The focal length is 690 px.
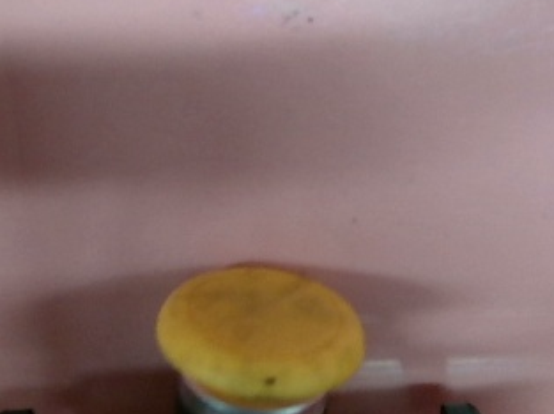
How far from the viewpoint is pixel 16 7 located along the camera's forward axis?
130 mm

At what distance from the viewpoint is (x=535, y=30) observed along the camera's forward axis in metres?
0.13

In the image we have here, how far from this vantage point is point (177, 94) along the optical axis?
13.5cm

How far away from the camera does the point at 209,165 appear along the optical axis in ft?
0.46

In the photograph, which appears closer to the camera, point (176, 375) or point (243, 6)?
point (243, 6)

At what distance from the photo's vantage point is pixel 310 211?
14.2 cm

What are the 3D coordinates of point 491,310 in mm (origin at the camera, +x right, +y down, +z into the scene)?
(46, 22, 148)

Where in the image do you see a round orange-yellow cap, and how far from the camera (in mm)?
(259, 340), 128 mm

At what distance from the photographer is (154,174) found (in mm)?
140

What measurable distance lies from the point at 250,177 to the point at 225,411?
0.04 metres

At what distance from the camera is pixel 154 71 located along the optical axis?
0.439 ft

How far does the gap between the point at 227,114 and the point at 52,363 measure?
6.9 centimetres

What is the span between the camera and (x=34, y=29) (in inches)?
5.18

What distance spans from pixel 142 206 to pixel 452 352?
2.92 inches

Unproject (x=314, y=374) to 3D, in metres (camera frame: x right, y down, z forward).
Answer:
(0.007, 0.030, 0.125)

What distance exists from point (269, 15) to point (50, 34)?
1.69 inches

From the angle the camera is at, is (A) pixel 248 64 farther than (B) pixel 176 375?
No
